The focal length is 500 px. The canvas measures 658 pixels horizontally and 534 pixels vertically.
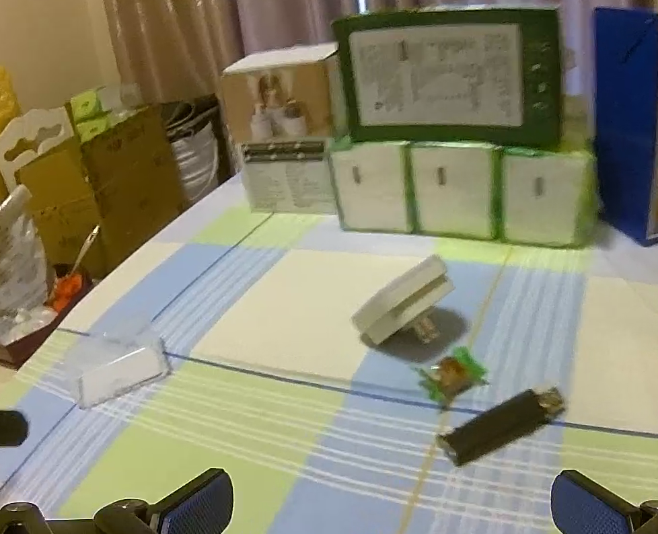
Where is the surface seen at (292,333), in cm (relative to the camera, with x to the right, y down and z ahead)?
(-2.9, 5.2, 40.0)

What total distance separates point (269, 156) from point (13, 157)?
112.9cm

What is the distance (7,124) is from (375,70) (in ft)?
4.395

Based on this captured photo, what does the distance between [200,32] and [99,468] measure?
158.3 centimetres

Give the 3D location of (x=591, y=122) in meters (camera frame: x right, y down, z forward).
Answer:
(0.264, -0.161, 0.460)

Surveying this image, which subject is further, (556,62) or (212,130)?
(212,130)

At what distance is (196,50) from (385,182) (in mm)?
1437

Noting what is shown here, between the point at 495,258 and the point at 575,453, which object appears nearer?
the point at 575,453

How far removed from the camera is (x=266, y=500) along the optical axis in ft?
0.870

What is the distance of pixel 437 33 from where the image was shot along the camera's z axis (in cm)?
39.7

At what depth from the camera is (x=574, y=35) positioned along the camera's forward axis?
119.3cm

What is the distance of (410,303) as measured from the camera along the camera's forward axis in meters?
0.327

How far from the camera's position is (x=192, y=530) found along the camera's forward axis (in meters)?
0.096

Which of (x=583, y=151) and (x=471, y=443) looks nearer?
(x=471, y=443)

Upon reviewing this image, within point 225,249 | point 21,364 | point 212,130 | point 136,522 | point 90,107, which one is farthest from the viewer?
point 212,130

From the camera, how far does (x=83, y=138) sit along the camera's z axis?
1.380 metres

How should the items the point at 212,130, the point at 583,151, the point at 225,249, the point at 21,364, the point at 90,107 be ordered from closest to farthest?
the point at 583,151 < the point at 225,249 < the point at 21,364 < the point at 90,107 < the point at 212,130

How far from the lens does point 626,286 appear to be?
0.373m

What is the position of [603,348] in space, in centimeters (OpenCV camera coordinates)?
(19.4, 5.3, 31.8)

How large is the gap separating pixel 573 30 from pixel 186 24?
1.246m

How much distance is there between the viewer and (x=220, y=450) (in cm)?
30.5

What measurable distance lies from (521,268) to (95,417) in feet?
1.242

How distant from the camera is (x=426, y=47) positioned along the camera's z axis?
408 millimetres
